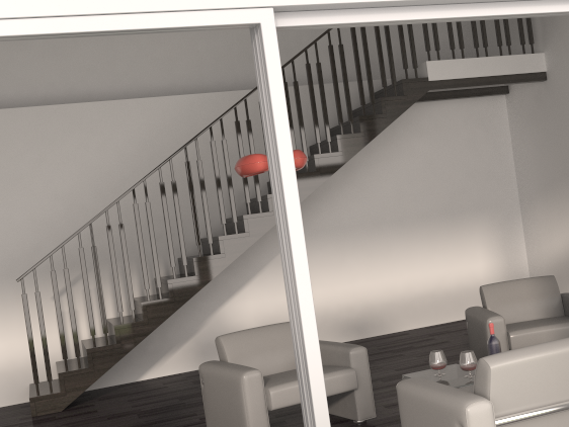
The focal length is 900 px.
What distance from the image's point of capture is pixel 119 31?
3.16 m

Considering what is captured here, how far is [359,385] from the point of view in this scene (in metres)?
6.12

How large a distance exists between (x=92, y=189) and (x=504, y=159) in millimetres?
4944

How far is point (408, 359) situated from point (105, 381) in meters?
3.28

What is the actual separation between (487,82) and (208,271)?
3.76 meters

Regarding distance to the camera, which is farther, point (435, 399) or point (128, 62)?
point (128, 62)

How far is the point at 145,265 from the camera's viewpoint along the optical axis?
883 cm

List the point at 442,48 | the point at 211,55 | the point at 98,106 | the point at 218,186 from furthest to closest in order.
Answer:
the point at 442,48, the point at 211,55, the point at 98,106, the point at 218,186

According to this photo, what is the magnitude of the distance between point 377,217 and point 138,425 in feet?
13.9

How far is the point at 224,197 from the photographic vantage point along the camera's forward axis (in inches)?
396

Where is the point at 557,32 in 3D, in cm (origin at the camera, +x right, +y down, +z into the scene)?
(304, -202, 979)

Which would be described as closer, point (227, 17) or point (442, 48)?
point (227, 17)

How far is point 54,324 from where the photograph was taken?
9.54m

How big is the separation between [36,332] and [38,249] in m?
0.85

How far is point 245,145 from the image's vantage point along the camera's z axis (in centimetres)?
1016

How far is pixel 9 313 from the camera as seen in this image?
9.44 meters

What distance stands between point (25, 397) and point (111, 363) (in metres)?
1.32

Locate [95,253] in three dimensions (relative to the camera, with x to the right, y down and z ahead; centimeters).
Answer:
(-177, 38, 872)

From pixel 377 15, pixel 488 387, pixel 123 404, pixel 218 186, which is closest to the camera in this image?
pixel 377 15

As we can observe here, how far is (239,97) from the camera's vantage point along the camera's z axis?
10.2m

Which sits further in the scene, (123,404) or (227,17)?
(123,404)

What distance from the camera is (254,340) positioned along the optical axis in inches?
257

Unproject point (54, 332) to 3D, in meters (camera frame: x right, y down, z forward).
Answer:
(-2.36, 1.23, 9.54)
